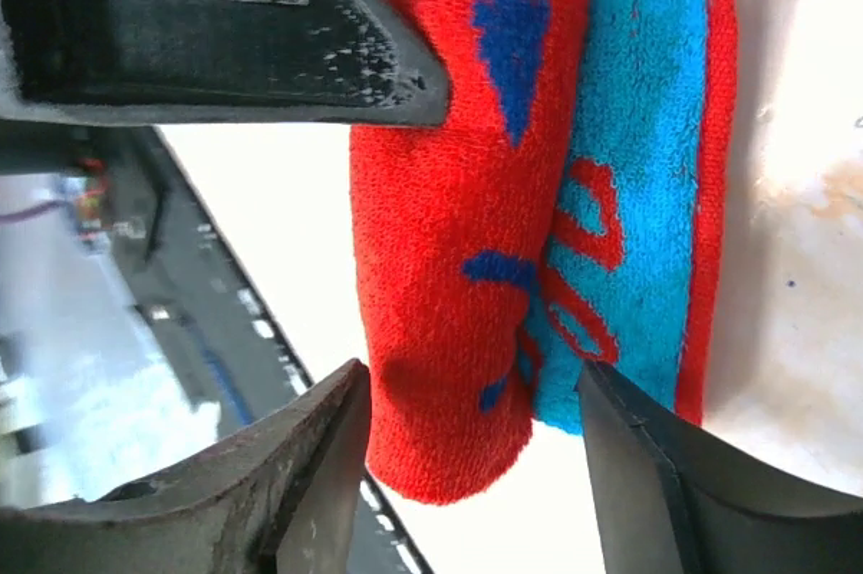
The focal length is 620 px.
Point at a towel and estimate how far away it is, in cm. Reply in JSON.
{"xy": [455, 184], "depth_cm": 13.2}
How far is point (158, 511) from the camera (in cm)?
6.0
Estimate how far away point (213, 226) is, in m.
0.311
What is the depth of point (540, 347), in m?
0.160
